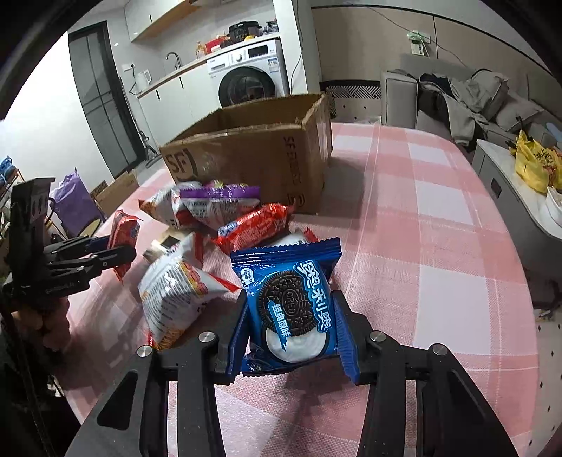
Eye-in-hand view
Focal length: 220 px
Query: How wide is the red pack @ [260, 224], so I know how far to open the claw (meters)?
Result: 0.03
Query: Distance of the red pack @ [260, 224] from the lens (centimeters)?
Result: 21
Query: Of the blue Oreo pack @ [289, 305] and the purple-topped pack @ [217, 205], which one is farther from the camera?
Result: purple-topped pack
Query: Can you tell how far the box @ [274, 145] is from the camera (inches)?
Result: 9
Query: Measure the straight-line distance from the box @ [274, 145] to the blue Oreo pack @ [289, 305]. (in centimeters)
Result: 18
